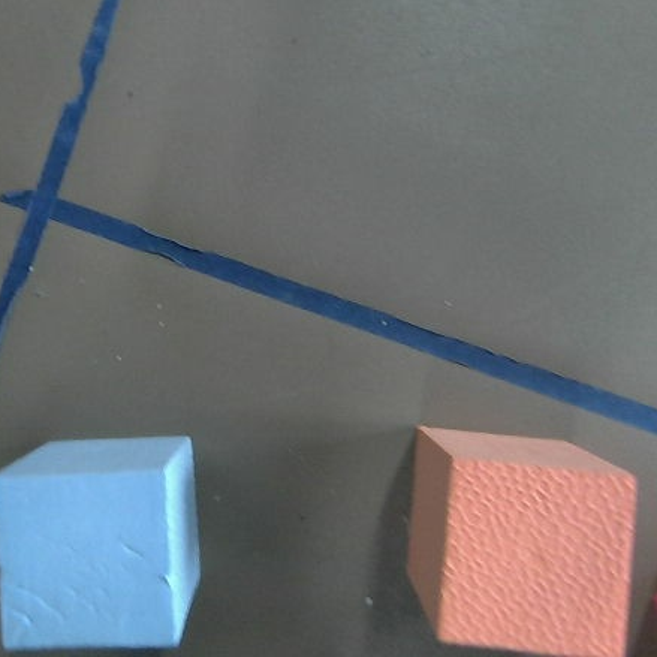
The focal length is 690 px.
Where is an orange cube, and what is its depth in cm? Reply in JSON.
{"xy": [524, 521], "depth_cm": 22.4}
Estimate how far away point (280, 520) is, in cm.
28.9
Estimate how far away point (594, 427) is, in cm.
28.1
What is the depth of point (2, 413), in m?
0.298
